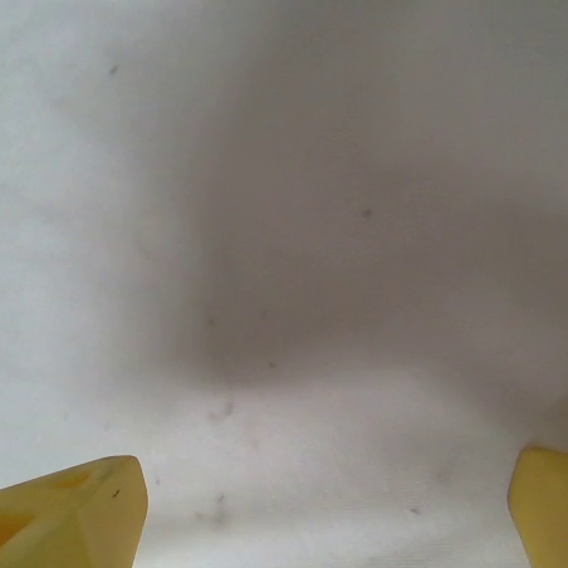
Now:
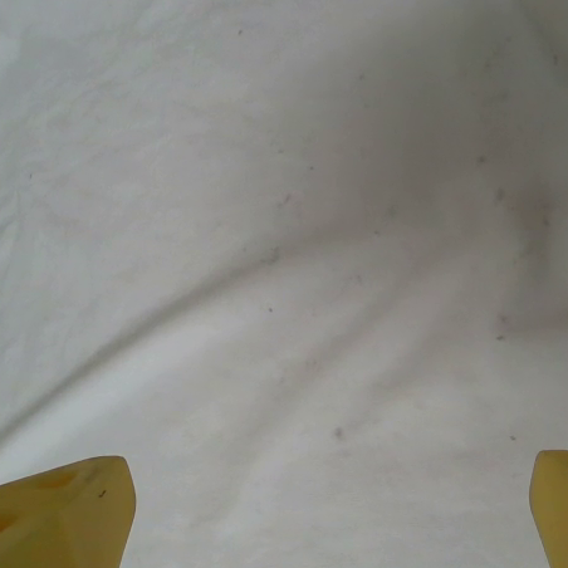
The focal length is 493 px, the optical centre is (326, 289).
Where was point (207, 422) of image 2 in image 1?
out of view
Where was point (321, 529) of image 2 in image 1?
out of view
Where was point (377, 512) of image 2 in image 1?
out of view
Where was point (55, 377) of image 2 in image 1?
out of view
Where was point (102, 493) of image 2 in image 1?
on the gripper
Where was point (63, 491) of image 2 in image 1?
on the gripper
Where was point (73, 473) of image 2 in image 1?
on the gripper
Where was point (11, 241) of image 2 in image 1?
out of view
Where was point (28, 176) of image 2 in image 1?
out of view
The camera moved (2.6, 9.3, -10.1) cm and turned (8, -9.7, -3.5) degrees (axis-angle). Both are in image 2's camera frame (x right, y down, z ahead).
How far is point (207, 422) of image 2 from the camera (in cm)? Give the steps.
Match in image 1: out of view, so can't triangulate
Depth ≈ 21.4 cm
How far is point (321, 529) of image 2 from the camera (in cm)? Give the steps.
Match in image 1: out of view, so can't triangulate
Depth ≈ 18.6 cm
